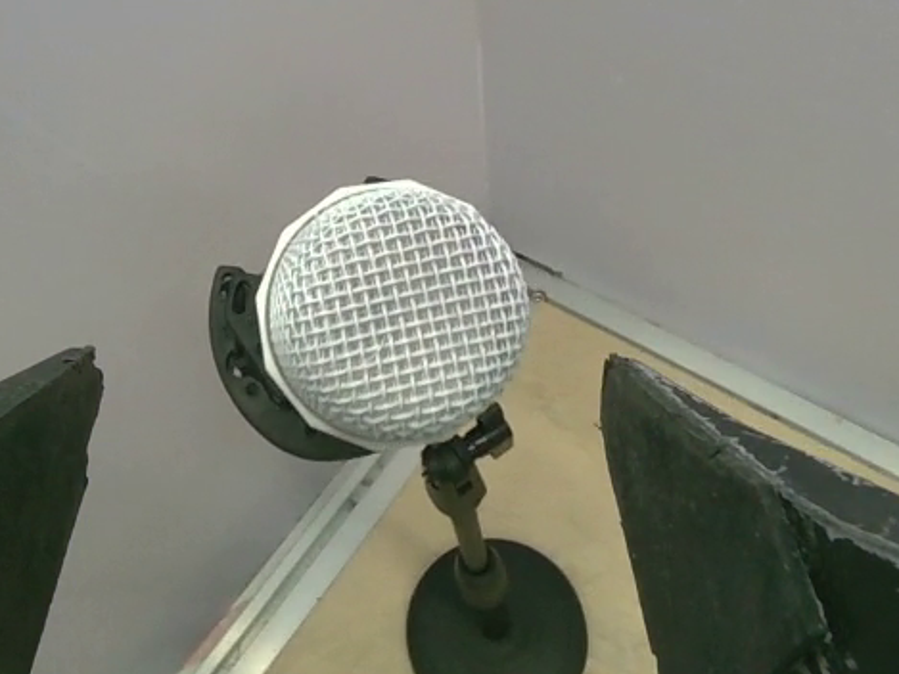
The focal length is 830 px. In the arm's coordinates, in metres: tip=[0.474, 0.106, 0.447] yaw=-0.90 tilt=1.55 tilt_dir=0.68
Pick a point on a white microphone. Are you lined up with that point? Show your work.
White microphone: at (391, 303)
Going straight down, the gripper lands at: (351, 370)
Gap right in the image ≈ 0.010 m
Gap up in the image ≈ -0.002 m
Image right, in the arm's axes = (cos(yaw), sin(yaw)) = (cos(-0.90), sin(-0.90)) = (0.622, -0.783)
Image up, in the arm's axes = (-sin(yaw), cos(yaw)) = (0.783, 0.622)
Move = gap right · image right + gap up · image up = 0.010 · (0.622, -0.783) + (-0.002) · (0.783, 0.622) = (0.005, -0.009) m
Target = tip + move = (0.474, 0.106) + (0.005, -0.009) = (0.479, 0.097) m
Length of the move = √(0.005² + (-0.009)²) = 0.010 m
Lined up (within 0.02 m)? 0.010 < 0.02, so yes
